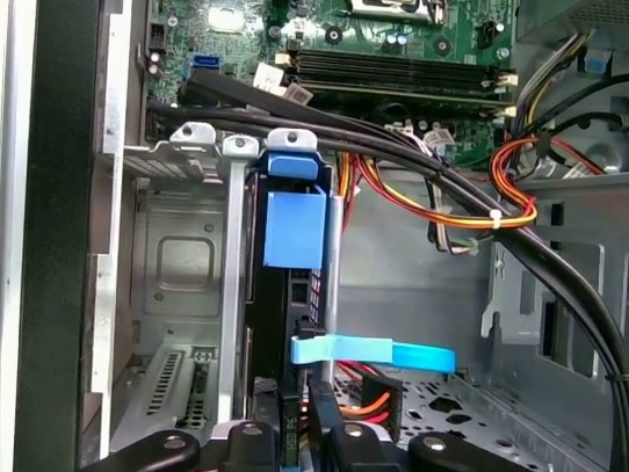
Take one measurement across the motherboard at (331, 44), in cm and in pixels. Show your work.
True size: about 24.2 cm
Opposite edges: (149, 41), (510, 47)
Size in pixels = sqrt((510 - 149)^2 + (47 - 41)^2) = 361 px
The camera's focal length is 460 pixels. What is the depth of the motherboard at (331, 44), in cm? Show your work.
Depth = focal length * true size / size in pixels = 460 * 24.2 / 361 = 30.8 cm
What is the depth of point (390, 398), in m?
0.172
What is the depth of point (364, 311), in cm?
32.2
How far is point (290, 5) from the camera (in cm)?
29.9
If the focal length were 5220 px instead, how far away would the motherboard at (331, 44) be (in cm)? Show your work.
Depth = focal length * true size / size in pixels = 5220 * 24.2 / 361 = 349.9 cm
